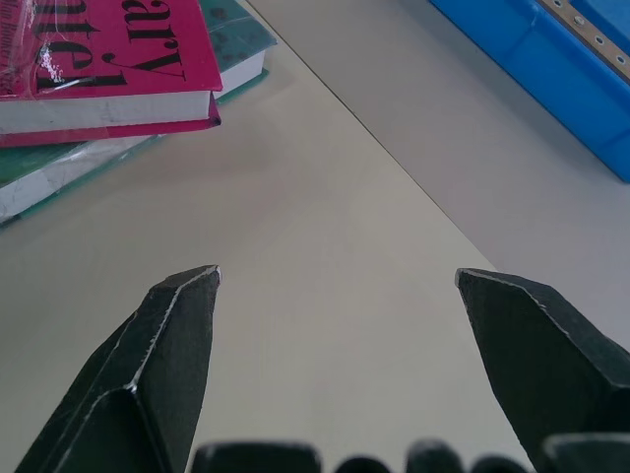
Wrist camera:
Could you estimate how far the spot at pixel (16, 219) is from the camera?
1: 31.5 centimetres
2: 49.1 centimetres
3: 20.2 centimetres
3
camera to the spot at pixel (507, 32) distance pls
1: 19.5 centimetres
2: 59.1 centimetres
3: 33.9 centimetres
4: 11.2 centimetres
3
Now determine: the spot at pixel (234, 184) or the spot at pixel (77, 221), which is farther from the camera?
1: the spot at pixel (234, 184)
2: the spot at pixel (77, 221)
1
